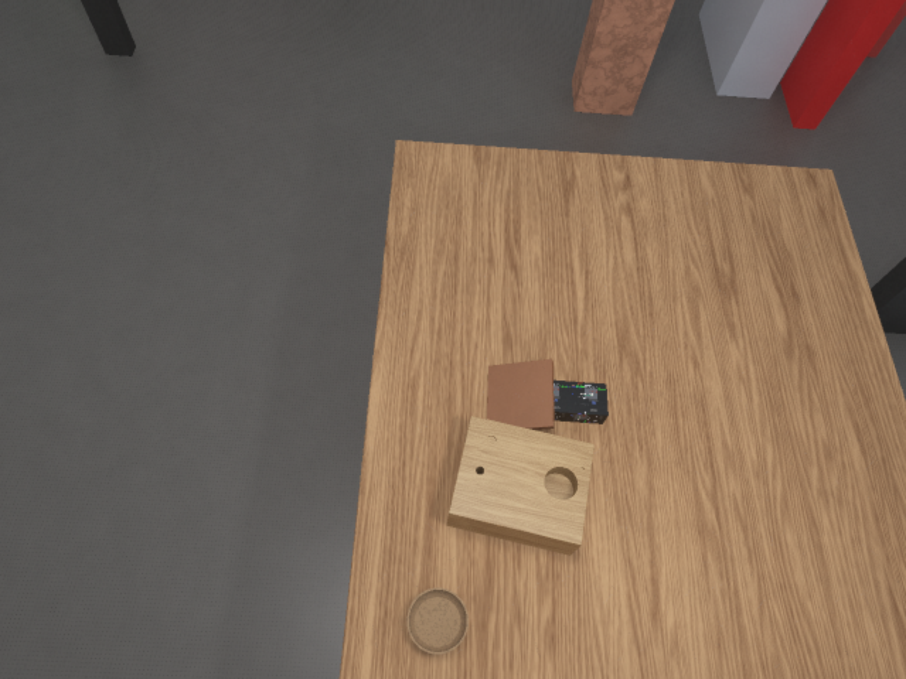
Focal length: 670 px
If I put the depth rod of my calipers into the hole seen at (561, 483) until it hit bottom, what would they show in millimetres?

29

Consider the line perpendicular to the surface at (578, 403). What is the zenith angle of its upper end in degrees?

0

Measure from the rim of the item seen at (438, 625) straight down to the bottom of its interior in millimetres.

16

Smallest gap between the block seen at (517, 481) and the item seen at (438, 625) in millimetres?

83

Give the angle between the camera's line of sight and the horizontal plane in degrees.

61

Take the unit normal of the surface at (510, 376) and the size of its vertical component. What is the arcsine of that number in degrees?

67

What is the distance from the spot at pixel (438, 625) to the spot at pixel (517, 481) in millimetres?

208

